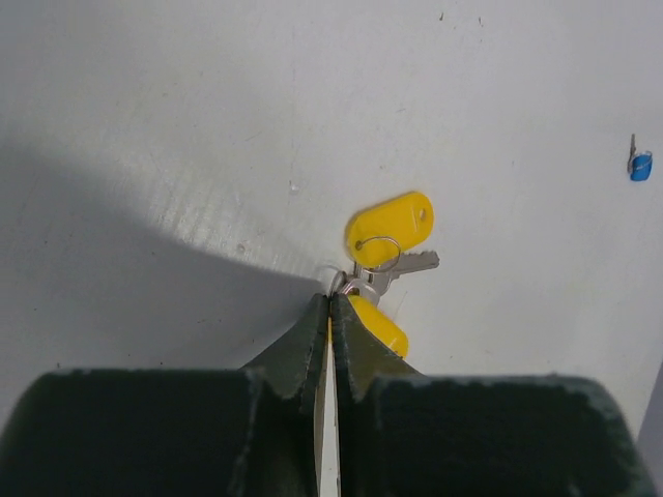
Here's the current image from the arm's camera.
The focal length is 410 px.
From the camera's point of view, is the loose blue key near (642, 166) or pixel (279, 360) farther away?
The loose blue key near (642, 166)
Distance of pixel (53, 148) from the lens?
0.094 m
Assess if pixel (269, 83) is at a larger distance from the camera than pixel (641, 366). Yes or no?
No
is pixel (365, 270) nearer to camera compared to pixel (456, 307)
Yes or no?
Yes
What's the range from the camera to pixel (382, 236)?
0.159 m
